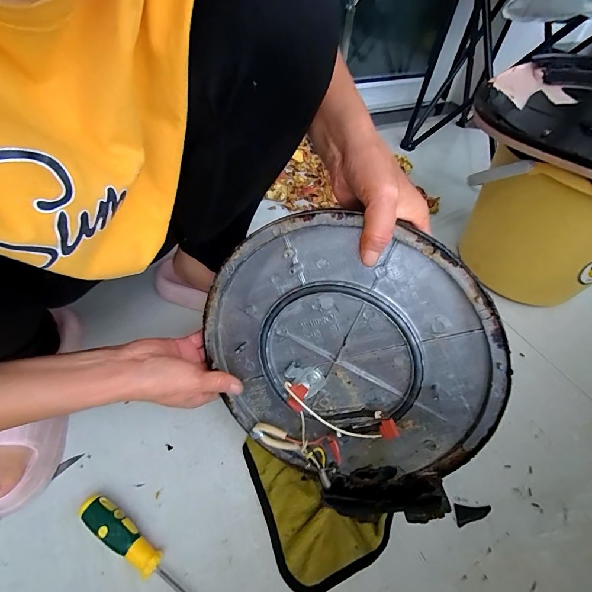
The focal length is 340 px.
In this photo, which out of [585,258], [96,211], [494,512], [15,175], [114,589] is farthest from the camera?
[585,258]

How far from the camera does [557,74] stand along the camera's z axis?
1.895ft

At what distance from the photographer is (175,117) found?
224 millimetres

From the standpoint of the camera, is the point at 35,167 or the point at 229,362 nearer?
the point at 35,167

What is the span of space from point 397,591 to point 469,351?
26.9cm

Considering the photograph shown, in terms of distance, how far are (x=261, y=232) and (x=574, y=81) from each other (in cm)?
63.1

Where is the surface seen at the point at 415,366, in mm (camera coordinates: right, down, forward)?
(104, 61, 298)

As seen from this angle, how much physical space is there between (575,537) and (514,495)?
7.3 centimetres

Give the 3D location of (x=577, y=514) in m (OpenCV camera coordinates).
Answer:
(0.345, 0.268, 0.417)

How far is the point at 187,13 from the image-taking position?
0.599 feet

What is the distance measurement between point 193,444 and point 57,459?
0.504 feet

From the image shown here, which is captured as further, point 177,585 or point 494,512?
point 494,512

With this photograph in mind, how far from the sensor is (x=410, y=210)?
0.271 metres

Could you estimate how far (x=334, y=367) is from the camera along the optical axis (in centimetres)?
33.2

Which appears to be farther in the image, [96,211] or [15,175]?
[96,211]

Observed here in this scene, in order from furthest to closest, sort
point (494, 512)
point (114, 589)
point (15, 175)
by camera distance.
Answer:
1. point (494, 512)
2. point (114, 589)
3. point (15, 175)

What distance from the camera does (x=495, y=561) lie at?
1.236 feet

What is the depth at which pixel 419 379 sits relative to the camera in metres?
0.300

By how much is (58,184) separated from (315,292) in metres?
0.203

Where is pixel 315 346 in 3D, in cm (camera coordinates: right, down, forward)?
(1.9, 4.9, 33.3)

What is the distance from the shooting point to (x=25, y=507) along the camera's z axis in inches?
14.55

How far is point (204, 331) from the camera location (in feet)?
1.197

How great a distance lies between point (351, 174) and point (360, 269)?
0.078 m
